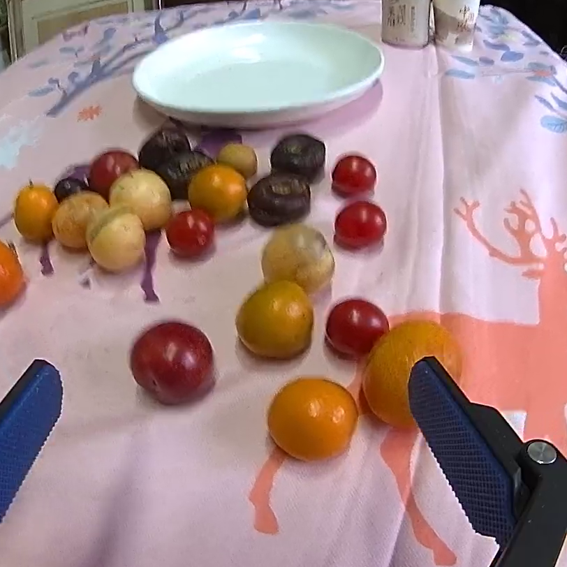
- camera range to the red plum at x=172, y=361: 0.179 meters
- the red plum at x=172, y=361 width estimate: 0.038 meters
